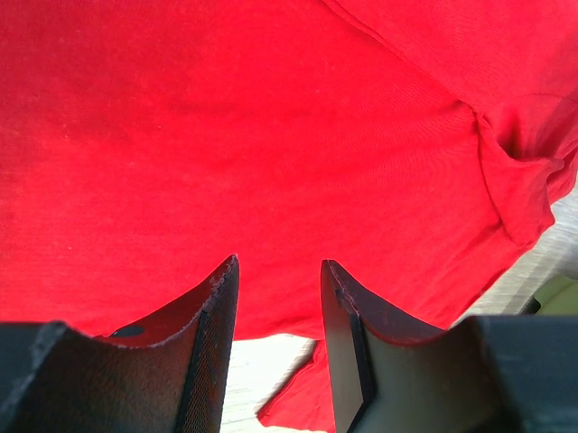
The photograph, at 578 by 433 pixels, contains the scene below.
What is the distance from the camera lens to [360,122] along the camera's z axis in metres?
0.242

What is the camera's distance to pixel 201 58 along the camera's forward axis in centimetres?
17.8

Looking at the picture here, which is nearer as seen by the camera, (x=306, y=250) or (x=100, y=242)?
(x=100, y=242)

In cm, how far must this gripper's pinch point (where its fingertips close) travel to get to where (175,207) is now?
9.3

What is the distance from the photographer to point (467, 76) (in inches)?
10.23

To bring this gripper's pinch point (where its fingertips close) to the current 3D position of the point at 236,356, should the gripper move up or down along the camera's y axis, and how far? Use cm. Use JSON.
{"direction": "down", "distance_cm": 10.3}

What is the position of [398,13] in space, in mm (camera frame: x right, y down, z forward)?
(66, -124, 212)

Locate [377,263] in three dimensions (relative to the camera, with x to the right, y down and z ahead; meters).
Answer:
(0.082, 0.043, 0.332)

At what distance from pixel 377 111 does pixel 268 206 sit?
0.099m

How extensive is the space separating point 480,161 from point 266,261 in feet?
0.718

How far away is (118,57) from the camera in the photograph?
16.2 centimetres

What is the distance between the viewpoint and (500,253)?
424mm

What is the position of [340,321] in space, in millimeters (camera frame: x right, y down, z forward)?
(13, 28, 95)

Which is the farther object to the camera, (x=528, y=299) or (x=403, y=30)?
(x=528, y=299)

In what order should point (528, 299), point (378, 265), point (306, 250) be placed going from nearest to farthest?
point (306, 250) → point (378, 265) → point (528, 299)

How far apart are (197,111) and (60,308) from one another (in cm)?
14.3

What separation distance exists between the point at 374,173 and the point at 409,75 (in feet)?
0.238

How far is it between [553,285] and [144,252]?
0.632 meters

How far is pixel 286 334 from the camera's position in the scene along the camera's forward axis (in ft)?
1.064

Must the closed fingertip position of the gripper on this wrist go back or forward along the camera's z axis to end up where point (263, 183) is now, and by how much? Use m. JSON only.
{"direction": "forward", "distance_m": 0.082}

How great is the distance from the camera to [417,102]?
0.837ft

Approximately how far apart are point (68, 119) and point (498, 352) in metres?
0.190

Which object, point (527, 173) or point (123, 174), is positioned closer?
point (123, 174)

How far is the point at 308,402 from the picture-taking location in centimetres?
40.1

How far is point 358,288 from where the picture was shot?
0.346 feet

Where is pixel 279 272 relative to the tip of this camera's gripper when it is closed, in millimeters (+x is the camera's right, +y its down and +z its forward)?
(-5, 24, 129)

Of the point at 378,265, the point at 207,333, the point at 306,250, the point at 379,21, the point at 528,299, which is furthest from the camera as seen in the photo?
the point at 528,299
